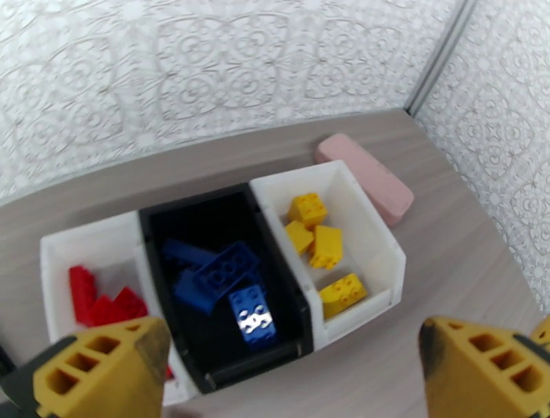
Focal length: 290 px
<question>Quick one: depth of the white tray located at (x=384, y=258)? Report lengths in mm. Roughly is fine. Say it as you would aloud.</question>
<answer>three hundred four millimetres</answer>
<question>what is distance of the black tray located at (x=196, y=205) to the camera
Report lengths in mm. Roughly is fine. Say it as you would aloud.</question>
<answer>two hundred seventy-one millimetres</answer>
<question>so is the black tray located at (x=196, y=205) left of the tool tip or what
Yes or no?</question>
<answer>yes</answer>
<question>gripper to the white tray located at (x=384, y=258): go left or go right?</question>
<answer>right</answer>
